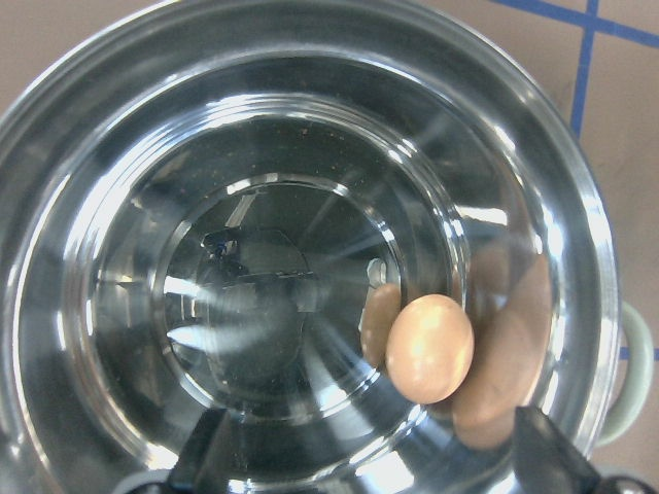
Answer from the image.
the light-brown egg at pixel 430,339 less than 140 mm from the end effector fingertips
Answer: Yes
